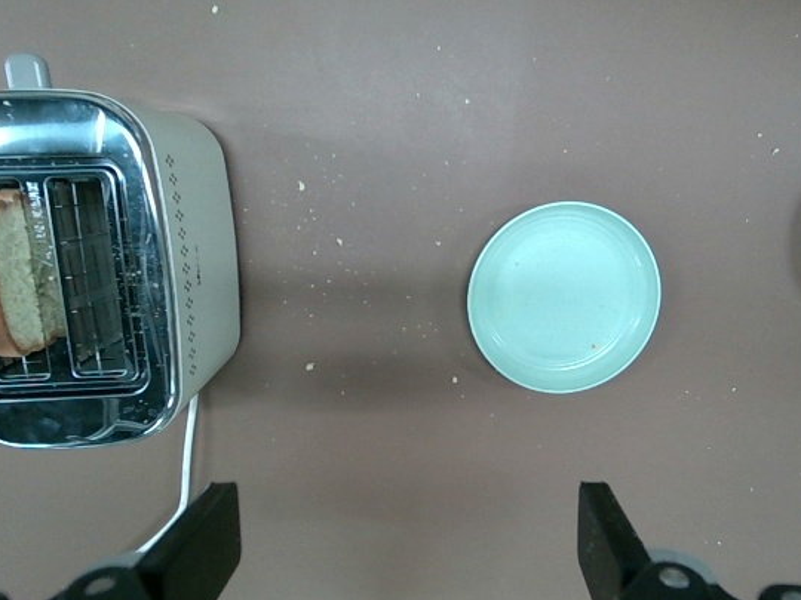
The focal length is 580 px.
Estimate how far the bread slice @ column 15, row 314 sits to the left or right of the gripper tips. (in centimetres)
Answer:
25.7 left
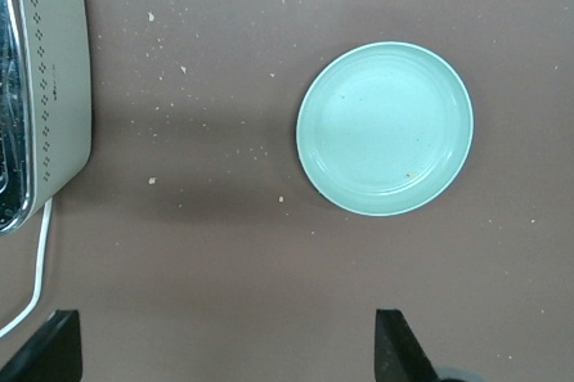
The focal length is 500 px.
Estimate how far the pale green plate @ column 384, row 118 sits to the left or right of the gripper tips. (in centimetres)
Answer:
14.9 right
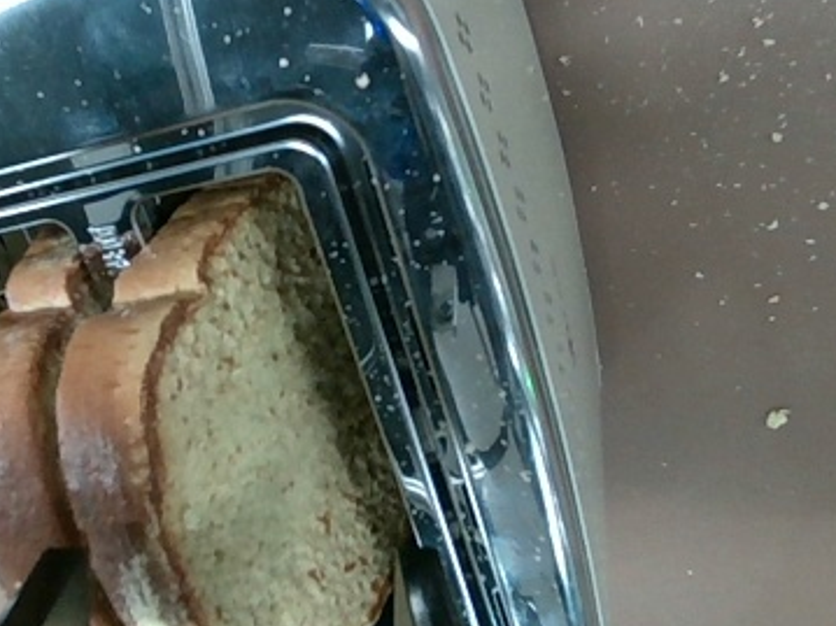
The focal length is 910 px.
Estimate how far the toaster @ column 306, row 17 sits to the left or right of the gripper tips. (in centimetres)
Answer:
1.2 right
